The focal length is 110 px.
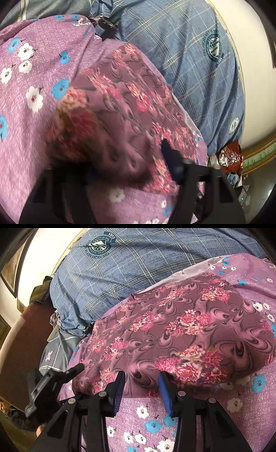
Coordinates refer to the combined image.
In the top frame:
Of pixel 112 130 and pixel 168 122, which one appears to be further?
pixel 168 122

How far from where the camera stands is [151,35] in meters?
0.257

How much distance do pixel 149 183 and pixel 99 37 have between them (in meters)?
0.287

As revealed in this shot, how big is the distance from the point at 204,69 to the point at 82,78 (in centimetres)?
41.6

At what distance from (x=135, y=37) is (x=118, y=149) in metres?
0.313

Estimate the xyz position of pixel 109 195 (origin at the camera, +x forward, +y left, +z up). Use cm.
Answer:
(9.0, 2.6, -9.3)

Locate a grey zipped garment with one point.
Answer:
[43, 8]

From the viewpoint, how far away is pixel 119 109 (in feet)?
0.393

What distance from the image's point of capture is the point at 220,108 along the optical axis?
38.5 cm

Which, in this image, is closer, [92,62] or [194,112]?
[92,62]

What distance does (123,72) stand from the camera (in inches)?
6.76

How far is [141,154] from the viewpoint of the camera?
0.115 metres

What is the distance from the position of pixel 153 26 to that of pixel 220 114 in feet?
1.610

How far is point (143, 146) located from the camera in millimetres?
125

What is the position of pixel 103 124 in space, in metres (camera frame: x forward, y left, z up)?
(0.094, 0.026, -0.011)

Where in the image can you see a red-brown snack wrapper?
(229,158)

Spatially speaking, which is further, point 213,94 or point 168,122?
point 213,94

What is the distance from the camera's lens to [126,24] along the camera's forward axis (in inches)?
9.19

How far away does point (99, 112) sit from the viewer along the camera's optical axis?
0.095 meters
